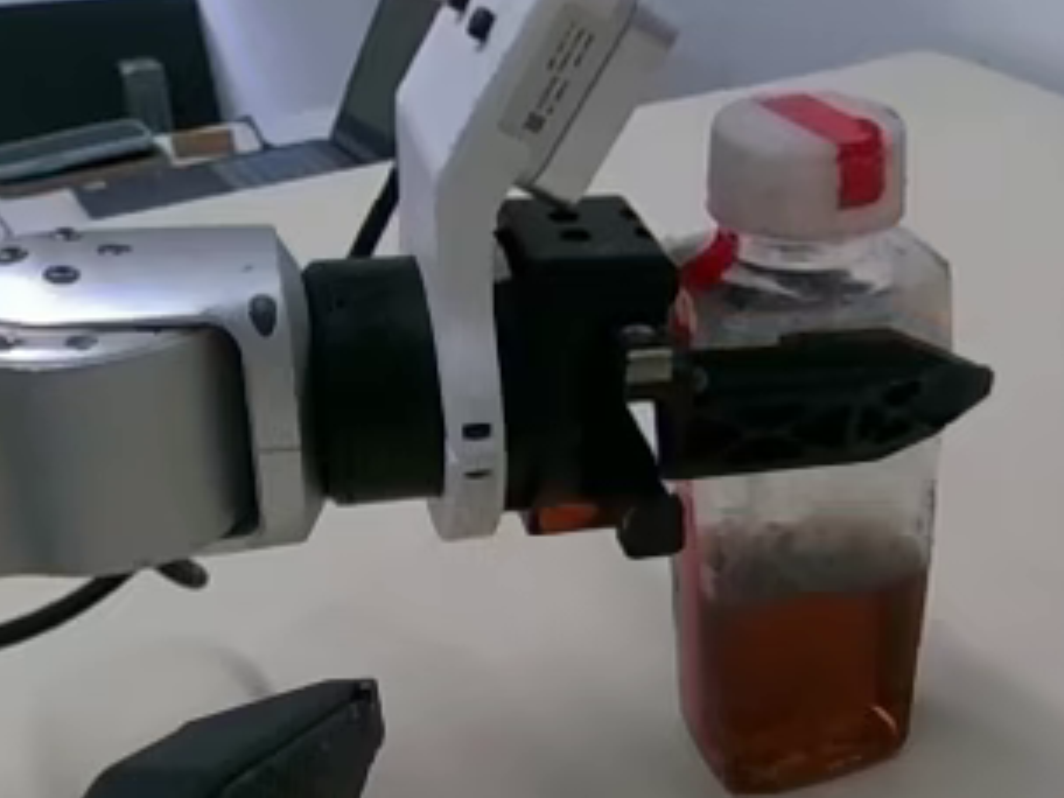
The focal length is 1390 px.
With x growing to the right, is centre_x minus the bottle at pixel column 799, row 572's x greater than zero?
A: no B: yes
A
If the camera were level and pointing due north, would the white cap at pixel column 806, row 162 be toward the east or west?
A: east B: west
A
